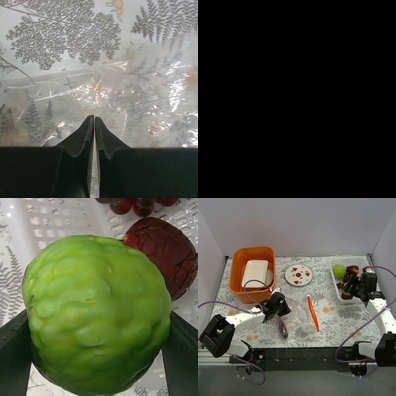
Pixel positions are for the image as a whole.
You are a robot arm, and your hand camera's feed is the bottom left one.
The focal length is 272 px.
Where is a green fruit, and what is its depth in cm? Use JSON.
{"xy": [95, 305], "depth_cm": 10.0}
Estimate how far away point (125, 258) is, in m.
0.114
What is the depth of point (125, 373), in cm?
10.8
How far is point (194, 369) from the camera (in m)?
0.090
